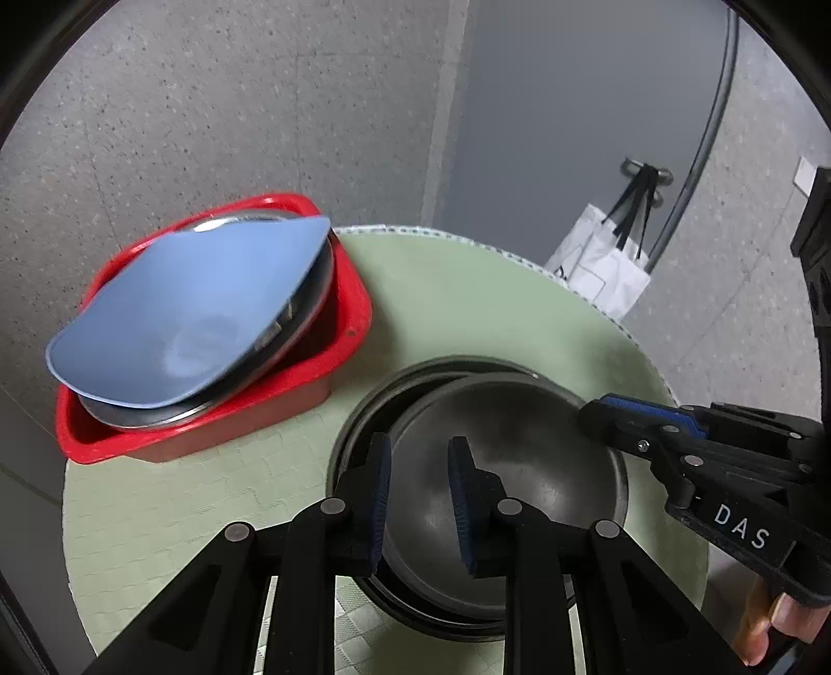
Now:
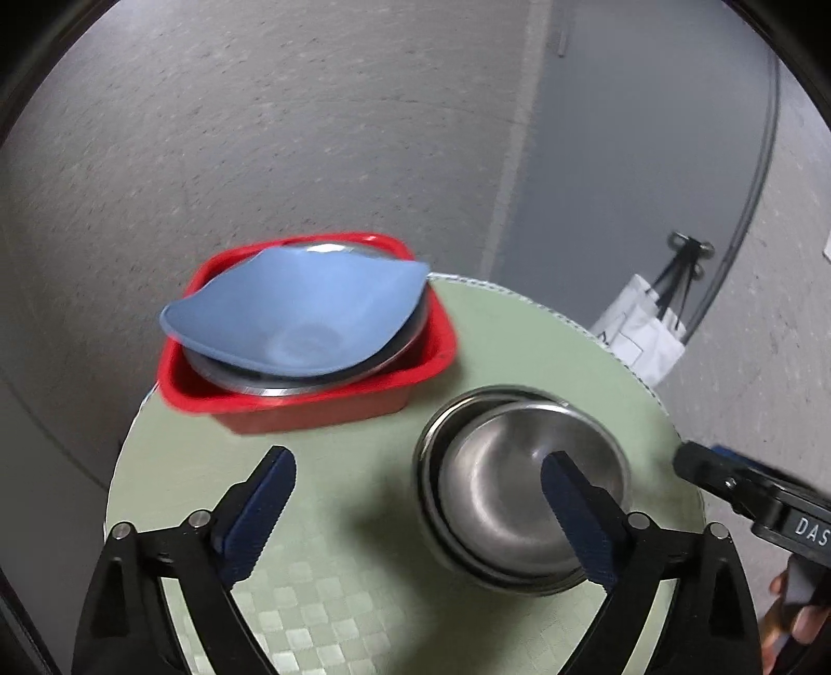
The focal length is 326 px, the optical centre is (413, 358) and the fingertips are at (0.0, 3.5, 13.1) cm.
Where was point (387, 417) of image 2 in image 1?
[311, 412]
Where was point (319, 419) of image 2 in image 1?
[234, 430]
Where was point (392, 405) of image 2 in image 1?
[313, 398]
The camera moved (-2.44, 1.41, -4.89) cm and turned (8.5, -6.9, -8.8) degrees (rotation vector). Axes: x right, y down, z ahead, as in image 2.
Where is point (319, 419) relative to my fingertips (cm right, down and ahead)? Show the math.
Same point in image 1: (234, 430)
Lens distortion: too large to triangulate
Depth by eye ≈ 23.4 cm
Right of the camera ≈ -7.1 cm
Down from the camera ≈ 4.5 cm
Offset = (right, down, depth) − fingertips = (-7.1, 4.5, 23.4) − (0.0, 3.5, 13.1) = (-7.1, 1.0, 10.3) cm
Is that point where the fingertips would close? no
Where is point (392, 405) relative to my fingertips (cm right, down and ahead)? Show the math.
Same point in image 1: (313, 398)
Lens distortion: too large to triangulate
Depth by eye ≈ 24.8 cm
Right of the camera = (x − centre x) × depth / focal length = (392 − 413) × 24.8 / 326 = -1.6 cm
Down from the camera = (y − centre y) × depth / focal length = (405 − 358) × 24.8 / 326 = 3.6 cm
Offset = (right, down, depth) − fingertips = (-1.6, 3.6, 24.8) − (0.0, 3.5, 13.1) = (-1.6, 0.1, 11.7) cm
Is that point where the fingertips would close? no
